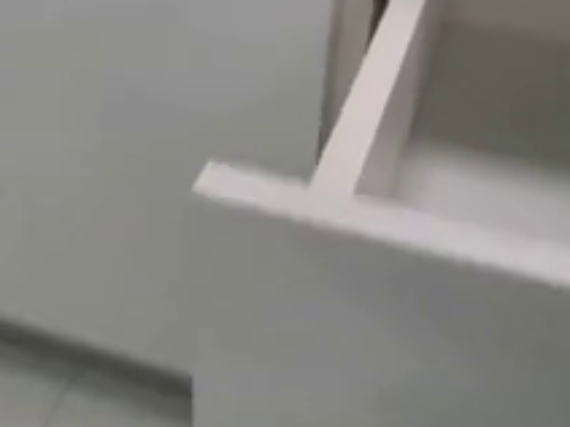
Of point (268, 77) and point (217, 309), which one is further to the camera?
point (268, 77)

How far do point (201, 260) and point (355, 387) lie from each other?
74 mm

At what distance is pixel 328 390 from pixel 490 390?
58 millimetres

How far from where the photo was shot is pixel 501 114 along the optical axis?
0.610 metres

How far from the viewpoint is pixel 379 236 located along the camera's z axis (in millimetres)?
269

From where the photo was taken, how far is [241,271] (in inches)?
11.63

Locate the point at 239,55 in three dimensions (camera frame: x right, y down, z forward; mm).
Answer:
(-29, -94, 516)

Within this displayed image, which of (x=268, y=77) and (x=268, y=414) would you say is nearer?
(x=268, y=414)

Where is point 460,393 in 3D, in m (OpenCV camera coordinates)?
(0.059, 0.061, 0.308)

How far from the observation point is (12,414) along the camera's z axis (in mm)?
781

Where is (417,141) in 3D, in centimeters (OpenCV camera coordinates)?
(8.5, -4.8, 58.4)

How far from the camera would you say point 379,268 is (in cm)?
27.7

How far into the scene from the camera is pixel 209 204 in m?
0.279

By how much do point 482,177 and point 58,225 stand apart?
307mm

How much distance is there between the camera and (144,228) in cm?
62.5

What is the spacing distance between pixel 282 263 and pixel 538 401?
98mm

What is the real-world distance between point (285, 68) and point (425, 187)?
0.118 metres

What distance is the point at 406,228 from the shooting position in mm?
271

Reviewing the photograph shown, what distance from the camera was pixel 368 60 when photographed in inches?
16.68
